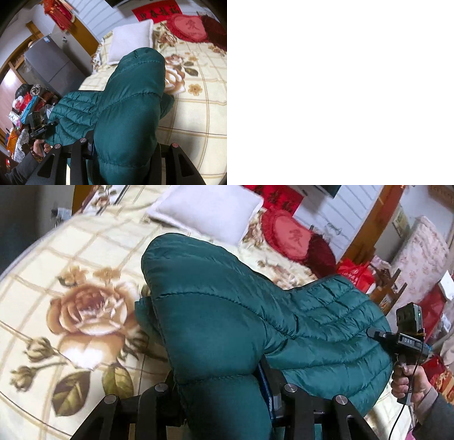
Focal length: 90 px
What depth would a depth sensor at the camera report for the grey fridge near x=48, y=66?
a. 634mm
b. 961mm
c. 418mm
b.
What depth would a depth sensor at the camera report for the surface at x=79, y=75?
a. 2119mm
b. 1394mm
b.
What depth would a depth sensor at the camera report for the surface at x=64, y=51?
a. 1464mm
b. 3129mm
a.
What depth would a depth sensor at the camera report for the surface at x=82, y=80?
a. 1463mm
b. 727mm
a.
